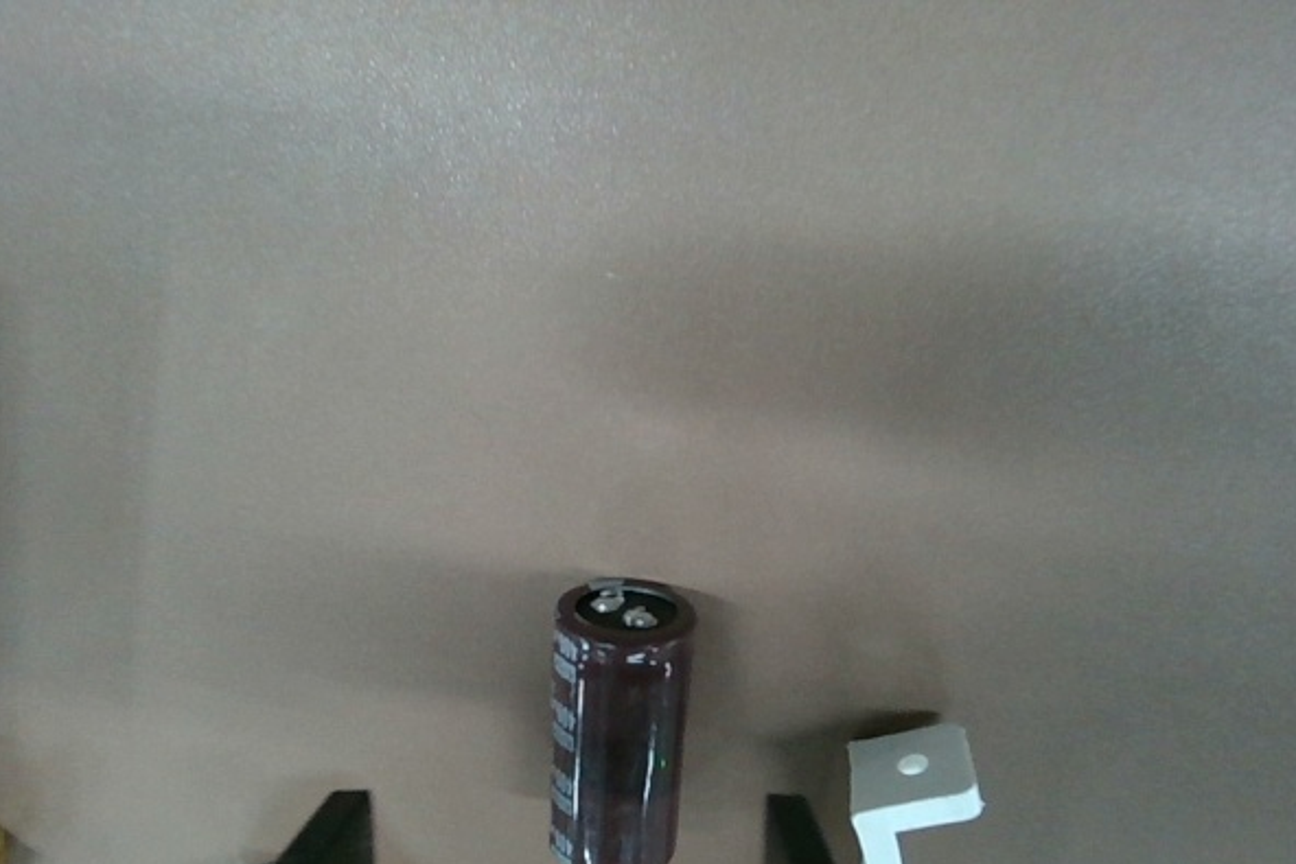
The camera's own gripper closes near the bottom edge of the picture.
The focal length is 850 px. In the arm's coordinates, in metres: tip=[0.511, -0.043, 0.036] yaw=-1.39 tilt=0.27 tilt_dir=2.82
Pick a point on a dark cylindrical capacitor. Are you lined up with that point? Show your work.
Dark cylindrical capacitor: at (620, 690)
Where the gripper would land: (582, 800)
Gap right in the image ~ 0.009 m
Gap up in the image ~ 0.028 m
Image right, in the arm's axes = (cos(yaw), sin(yaw)) = (cos(-1.39), sin(-1.39)) = (0.180, -0.984)
Image up, in the arm's axes = (-sin(yaw), cos(yaw)) = (0.984, 0.180)
Move = gap right * image right + gap up * image up = 0.009 * (0.180, -0.984) + 0.028 * (0.984, 0.180) = (0.029, -0.004) m
New position = tip + move = (0.511, -0.043) + (0.029, -0.004) = (0.540, -0.047) m
Distance to move = sqrt(0.029**2 + (-0.004)**2) = 0.029 m
Lined up (within 0.02 m)? 0.029 >= 0.02, so no
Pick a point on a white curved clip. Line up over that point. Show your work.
White curved clip: at (911, 777)
Where the gripper would land: (582, 800)
Gap right in the image ~ 0.068 m
Gap up in the image ~ 0.007 m
Image right, in the arm's axes = (cos(yaw), sin(yaw)) = (cos(-1.39), sin(-1.39)) = (0.180, -0.984)
Image up, in the arm's axes = (-sin(yaw), cos(yaw)) = (0.984, 0.180)
Move = gap right * image right + gap up * image up = 0.068 * (0.180, -0.984) + 0.007 * (0.984, 0.180) = (0.019, -0.066) m
New position = tip + move = (0.511, -0.043) + (0.019, -0.066) = (0.530, -0.109) m
Distance to move = sqrt(0.019**2 + (-0.066)**2) = 0.069 m
Lined up before the move (within 0.02 m)? 0.069 >= 0.02, so no
